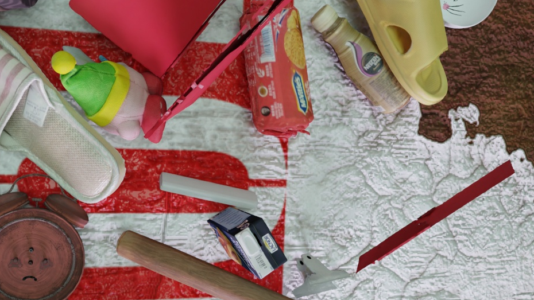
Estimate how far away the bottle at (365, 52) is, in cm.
69.9
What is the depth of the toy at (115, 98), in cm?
60.1
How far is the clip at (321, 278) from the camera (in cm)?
70.8
